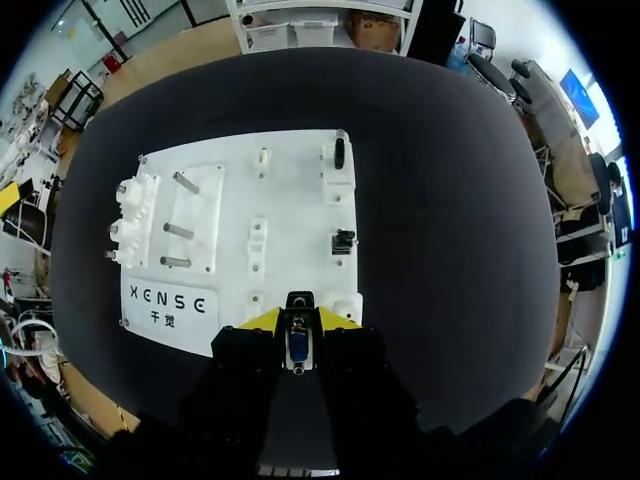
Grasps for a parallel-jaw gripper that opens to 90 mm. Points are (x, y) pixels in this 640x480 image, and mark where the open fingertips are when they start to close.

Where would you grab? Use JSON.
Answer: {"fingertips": [[249, 160], [277, 170]]}

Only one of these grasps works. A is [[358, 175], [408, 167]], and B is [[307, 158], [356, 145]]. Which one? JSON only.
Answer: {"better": "B", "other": "misses"}

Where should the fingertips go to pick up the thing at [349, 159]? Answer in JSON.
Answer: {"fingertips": [[318, 161], [356, 164]]}

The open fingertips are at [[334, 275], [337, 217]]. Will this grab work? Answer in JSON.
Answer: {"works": true}

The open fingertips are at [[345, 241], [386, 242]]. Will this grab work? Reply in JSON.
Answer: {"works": false, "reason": "finger_hits_object"}

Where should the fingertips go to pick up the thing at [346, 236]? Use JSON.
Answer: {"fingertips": [[319, 245], [363, 246]]}

